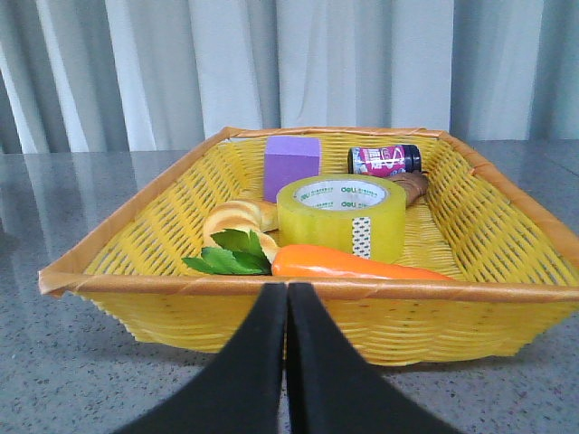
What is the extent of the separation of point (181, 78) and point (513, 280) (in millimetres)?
621

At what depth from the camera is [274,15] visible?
2.260 ft

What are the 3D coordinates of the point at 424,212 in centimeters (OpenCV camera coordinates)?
(14.2, 0.6, 45.9)

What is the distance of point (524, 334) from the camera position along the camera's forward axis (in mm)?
245

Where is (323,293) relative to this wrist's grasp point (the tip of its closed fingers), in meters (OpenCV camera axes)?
(0.015, 0.010, 0.097)

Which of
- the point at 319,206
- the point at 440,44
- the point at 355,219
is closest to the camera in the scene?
the point at 355,219

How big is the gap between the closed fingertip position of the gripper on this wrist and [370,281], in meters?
0.105

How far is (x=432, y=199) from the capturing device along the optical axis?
1.542 feet

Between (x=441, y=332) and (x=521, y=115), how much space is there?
1.974 ft

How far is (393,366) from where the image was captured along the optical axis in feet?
0.891

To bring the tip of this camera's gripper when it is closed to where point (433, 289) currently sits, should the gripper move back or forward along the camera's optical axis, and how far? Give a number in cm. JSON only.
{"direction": "forward", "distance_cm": 9.6}

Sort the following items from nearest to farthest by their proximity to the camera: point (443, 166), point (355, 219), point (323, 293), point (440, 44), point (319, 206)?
point (323, 293)
point (355, 219)
point (319, 206)
point (443, 166)
point (440, 44)

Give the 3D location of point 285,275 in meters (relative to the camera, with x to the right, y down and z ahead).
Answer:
(-0.001, 0.045, 0.291)

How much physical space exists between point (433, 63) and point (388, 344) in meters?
0.558

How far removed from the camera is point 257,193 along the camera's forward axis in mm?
522

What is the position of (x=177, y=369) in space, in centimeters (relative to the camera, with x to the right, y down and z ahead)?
(-6.8, 10.1, 27.9)

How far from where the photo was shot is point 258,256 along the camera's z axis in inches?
12.44

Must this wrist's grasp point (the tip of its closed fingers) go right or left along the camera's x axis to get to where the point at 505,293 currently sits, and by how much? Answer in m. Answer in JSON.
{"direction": "right", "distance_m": 0.100}

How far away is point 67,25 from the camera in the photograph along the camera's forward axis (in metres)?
0.706

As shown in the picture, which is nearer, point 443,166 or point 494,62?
point 443,166

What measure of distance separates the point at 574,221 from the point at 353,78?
37.8 cm

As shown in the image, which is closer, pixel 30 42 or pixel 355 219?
pixel 355 219

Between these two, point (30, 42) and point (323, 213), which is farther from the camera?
point (30, 42)

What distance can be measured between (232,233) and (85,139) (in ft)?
1.798

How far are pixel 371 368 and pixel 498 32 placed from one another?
0.721 m

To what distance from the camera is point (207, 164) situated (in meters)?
0.474

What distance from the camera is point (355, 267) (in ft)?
0.975
